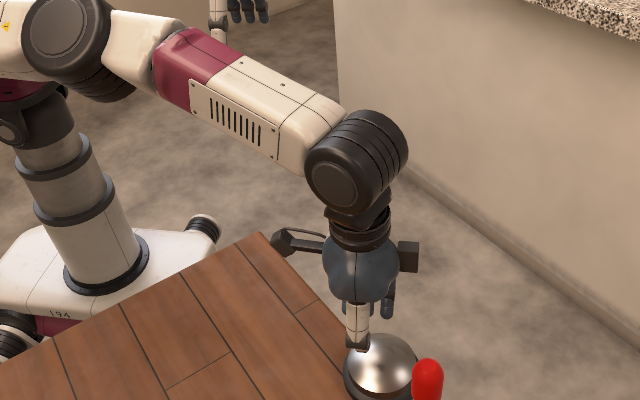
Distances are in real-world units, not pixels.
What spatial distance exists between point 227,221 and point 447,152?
87.9 cm

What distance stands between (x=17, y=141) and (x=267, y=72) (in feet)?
2.229

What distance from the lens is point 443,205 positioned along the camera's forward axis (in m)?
2.190

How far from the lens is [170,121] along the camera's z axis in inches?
109.74

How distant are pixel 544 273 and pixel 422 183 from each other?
0.591 m

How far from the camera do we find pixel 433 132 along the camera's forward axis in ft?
6.805

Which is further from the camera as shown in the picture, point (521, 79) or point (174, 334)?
point (521, 79)

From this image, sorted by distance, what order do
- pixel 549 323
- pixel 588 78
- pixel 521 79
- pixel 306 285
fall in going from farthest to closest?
pixel 549 323 → pixel 521 79 → pixel 588 78 → pixel 306 285

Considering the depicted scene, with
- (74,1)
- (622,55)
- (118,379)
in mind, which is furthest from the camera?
(622,55)

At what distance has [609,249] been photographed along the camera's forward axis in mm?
1616

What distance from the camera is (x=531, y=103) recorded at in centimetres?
162.4

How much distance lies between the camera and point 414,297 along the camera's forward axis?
73.91 inches

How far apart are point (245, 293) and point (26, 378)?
317 mm

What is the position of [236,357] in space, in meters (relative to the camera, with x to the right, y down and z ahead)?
(-0.114, 0.215, 0.774)

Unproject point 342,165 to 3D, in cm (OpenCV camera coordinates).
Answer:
(1.8, -2.8, 45.8)

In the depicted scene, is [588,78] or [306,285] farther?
[588,78]

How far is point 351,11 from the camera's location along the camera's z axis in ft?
7.144

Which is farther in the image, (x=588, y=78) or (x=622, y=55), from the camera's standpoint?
(x=588, y=78)

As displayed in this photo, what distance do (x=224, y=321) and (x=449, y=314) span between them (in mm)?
1155

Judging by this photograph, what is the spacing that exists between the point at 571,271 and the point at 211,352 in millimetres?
1374

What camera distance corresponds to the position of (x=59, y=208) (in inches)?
44.04

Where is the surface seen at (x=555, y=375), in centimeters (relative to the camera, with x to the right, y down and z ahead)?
(67.7, 50.4, 163.2)

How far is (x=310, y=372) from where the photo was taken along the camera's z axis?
0.748 m
